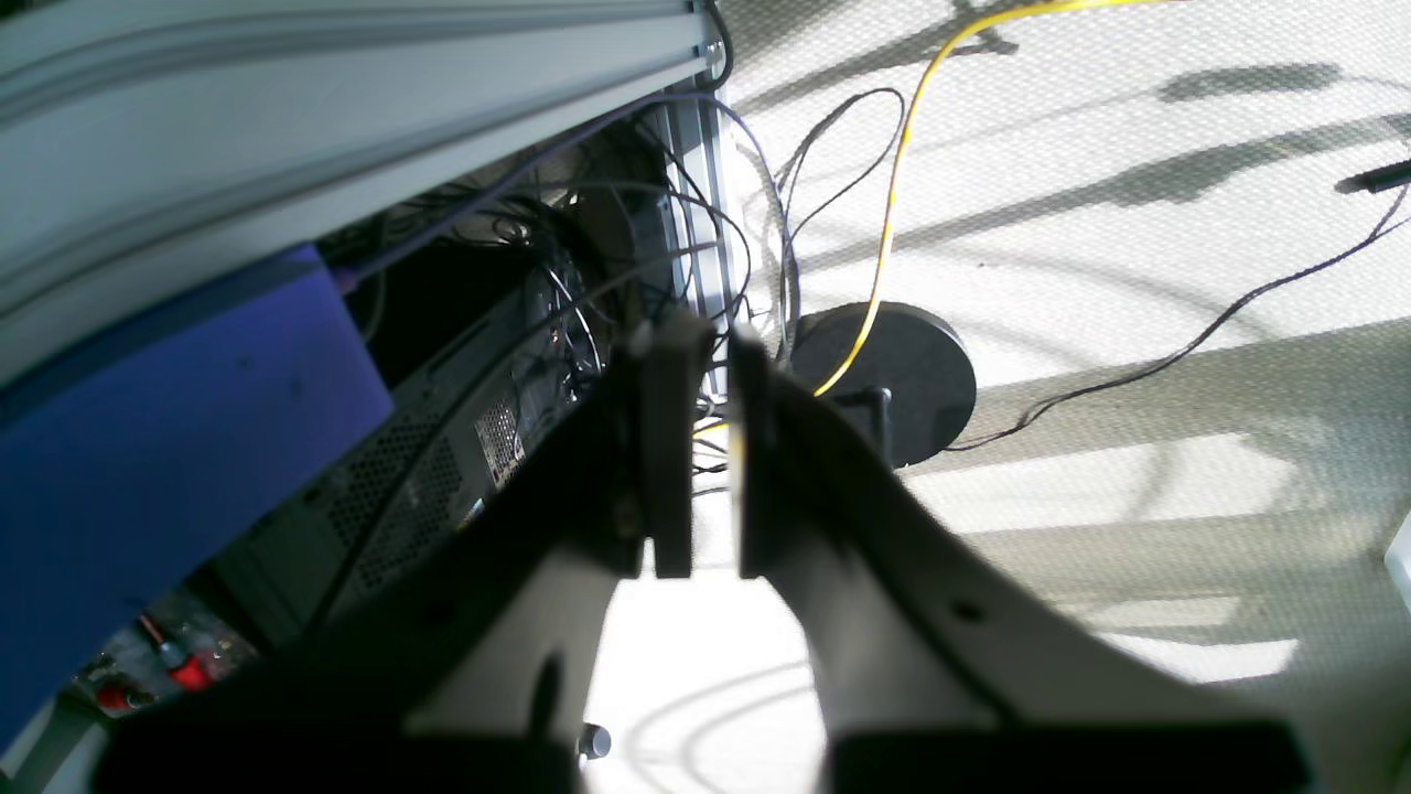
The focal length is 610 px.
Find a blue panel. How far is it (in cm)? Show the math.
Pixel: (143, 441)
Endpoints: (43, 368), (207, 558)
Apparent span = sqrt((207 - 43)**2 + (558 - 368)**2) = 251 px
Actual span ~ 4.5 cm
Distance from the camera = focal length * actual span / apparent span = 610 * 4.5 / 251 = 10.9 cm
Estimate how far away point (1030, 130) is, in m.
0.548
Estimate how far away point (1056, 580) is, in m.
0.842
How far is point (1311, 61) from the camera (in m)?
0.479
